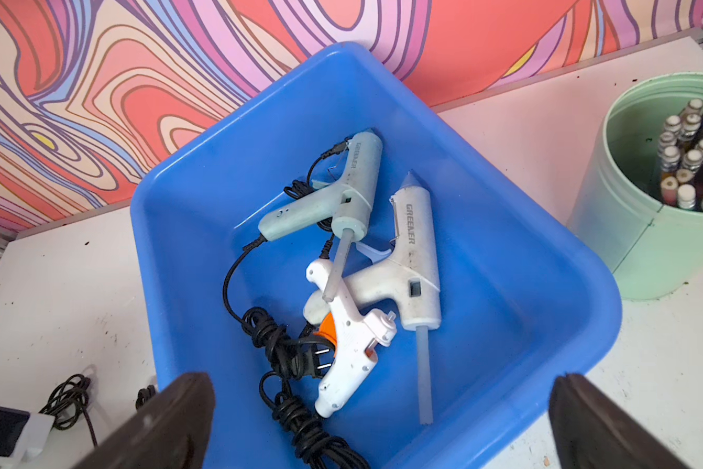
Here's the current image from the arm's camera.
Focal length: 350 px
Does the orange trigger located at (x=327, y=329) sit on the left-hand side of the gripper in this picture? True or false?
True
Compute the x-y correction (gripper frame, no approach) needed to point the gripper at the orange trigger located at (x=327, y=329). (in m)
0.062 left; 0.181 down
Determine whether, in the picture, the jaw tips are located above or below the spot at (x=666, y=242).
Below
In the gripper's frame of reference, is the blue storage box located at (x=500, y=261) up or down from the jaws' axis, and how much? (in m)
0.119 down
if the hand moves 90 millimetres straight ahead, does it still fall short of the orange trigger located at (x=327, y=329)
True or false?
True
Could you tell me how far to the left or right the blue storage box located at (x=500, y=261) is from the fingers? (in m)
0.107 right
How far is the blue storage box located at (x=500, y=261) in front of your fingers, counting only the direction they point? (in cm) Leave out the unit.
21.5
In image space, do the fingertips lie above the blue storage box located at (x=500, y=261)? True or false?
False
